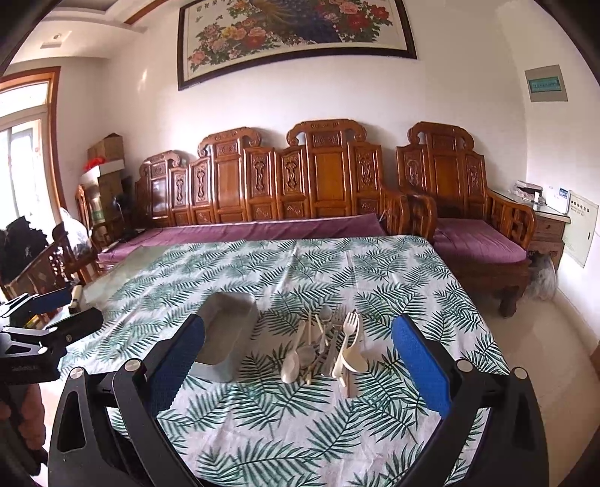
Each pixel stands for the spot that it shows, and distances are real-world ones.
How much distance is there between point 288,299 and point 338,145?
1166 millimetres

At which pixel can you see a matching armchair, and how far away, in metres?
(473, 210), 1.241 metres

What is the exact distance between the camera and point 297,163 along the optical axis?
1.44m

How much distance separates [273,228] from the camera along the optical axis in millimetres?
1372

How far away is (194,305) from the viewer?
559mm

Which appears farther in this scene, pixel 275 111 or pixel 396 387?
pixel 275 111

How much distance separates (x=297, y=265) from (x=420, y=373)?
637 millimetres

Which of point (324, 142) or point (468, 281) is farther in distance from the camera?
point (324, 142)

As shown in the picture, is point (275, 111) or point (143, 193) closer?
point (275, 111)

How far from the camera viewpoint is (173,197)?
1.66 metres

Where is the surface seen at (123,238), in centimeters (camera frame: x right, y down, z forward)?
(-146.4, -12.5, 152.2)

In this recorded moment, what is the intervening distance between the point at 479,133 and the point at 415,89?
0.58 meters

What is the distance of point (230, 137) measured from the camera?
1.45 m

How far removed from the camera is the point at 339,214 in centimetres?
145.8

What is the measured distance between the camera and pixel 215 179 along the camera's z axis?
1.56 m

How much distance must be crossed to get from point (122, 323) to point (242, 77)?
1.66m

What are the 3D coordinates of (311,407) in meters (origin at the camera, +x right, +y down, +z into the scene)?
(0.019, 0.238, 0.298)

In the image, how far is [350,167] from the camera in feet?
4.50
